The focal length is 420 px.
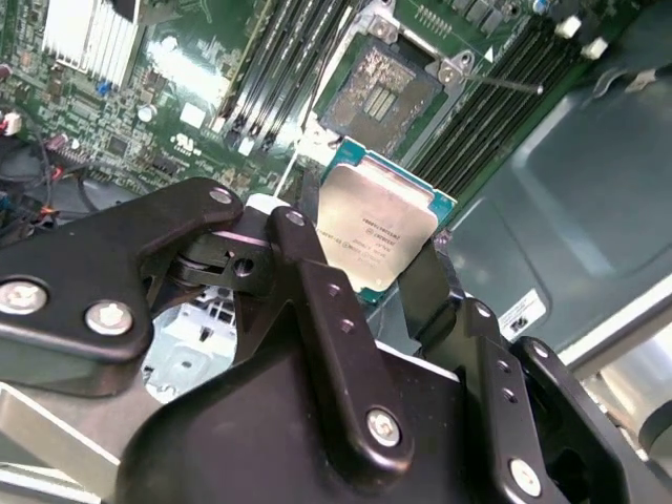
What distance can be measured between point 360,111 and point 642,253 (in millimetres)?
163

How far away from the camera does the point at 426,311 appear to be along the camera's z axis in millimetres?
135

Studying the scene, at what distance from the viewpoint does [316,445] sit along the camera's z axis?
61mm

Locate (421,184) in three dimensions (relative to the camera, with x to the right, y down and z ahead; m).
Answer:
(0.030, -0.023, 0.146)

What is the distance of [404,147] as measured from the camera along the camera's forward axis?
0.873 feet

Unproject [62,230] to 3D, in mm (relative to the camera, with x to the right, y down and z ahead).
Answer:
(-46, -3, 70)

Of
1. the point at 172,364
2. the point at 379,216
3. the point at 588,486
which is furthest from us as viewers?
the point at 172,364

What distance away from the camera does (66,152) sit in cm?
27.5

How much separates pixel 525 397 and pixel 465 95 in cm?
20.6

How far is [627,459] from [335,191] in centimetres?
10.2

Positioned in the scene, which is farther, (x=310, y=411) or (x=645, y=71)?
(x=645, y=71)

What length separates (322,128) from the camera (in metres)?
0.259

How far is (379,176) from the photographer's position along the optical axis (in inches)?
5.55

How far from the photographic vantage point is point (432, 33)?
229 millimetres

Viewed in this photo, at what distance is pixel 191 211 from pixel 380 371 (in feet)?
0.176

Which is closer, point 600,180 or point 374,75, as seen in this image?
point 600,180

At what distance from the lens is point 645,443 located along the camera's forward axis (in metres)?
0.301

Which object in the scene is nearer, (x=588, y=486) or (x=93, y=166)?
(x=588, y=486)

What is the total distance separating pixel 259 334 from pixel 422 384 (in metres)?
0.038

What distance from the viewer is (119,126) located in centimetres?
26.5

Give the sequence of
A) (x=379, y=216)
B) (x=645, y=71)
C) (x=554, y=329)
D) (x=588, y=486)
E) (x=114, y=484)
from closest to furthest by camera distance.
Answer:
1. (x=114, y=484)
2. (x=588, y=486)
3. (x=379, y=216)
4. (x=554, y=329)
5. (x=645, y=71)

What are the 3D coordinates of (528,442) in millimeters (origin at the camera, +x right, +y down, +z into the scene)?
(35, 35, 75)

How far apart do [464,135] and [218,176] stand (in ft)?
0.538
